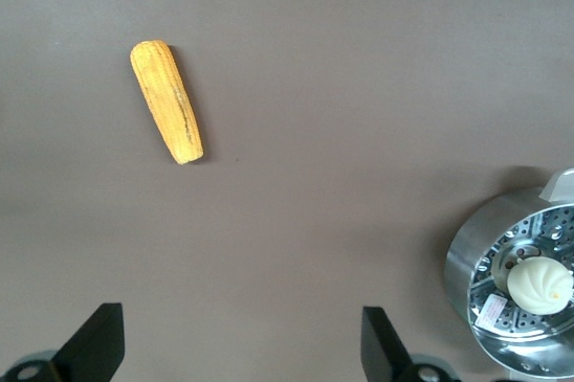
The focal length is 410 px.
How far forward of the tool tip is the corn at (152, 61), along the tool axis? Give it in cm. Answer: 33.1 centimetres
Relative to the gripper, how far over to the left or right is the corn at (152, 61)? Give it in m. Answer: 0.127 metres left
